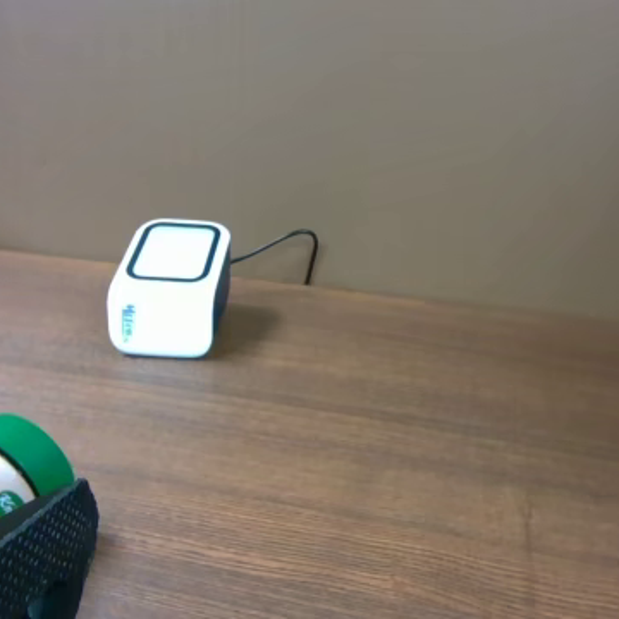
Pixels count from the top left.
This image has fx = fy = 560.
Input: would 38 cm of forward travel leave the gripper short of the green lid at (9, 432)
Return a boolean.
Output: False
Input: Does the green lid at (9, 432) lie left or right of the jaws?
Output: left
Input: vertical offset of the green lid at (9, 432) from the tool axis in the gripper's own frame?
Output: 10.7 cm down
